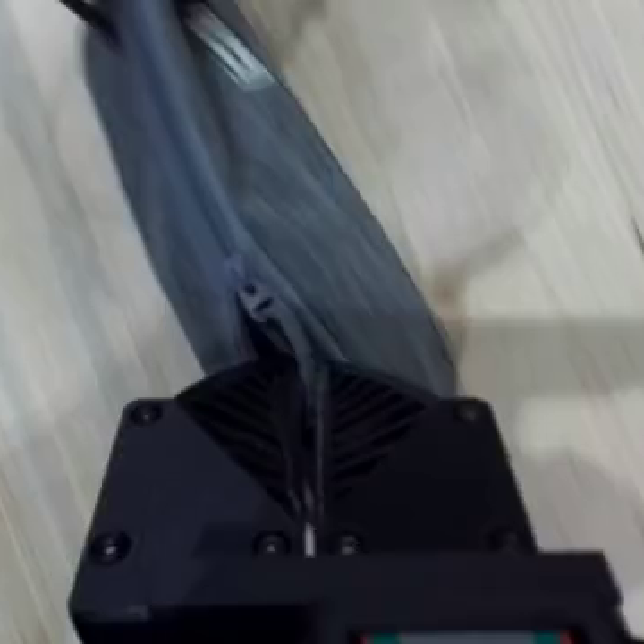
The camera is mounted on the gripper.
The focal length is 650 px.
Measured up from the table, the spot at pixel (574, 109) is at 0.0 cm.
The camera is 29.8 cm above the table.
